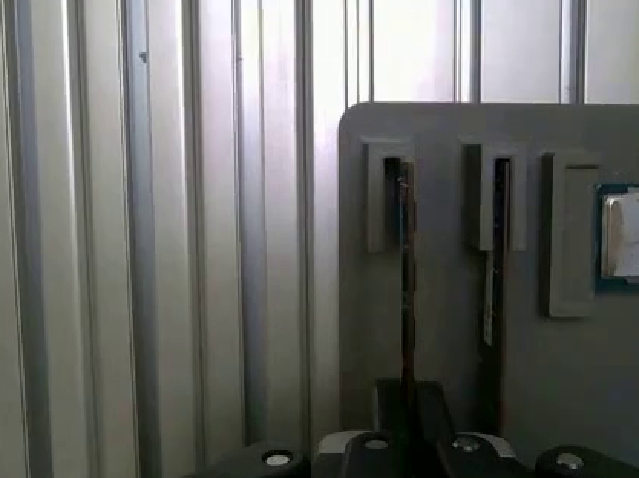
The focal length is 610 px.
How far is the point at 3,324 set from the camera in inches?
8.95

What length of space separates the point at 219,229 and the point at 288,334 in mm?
46

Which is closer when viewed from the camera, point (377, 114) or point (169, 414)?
point (377, 114)

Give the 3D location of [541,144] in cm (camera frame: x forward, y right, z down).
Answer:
(20.5, 7.8, -3.3)

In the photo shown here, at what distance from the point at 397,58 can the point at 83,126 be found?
0.11 meters

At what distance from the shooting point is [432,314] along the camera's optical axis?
0.21 meters

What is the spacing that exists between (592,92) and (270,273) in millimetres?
135

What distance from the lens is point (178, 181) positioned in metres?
0.22

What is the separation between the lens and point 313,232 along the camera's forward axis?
0.22 metres

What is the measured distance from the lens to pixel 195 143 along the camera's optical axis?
0.715 feet

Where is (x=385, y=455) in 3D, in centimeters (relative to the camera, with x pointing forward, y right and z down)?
(11.2, 1.2, 4.0)

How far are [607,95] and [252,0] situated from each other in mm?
133

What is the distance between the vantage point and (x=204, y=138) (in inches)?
8.57

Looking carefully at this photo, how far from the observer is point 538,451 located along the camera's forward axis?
221 millimetres

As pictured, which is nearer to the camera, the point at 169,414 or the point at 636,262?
the point at 636,262

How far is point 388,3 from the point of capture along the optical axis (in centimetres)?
21.0

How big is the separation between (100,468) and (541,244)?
7.16 inches

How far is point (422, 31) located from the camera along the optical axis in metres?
0.21

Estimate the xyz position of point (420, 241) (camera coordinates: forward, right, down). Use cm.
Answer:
(21.0, 3.6, 0.1)

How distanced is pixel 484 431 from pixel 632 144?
11.5 centimetres
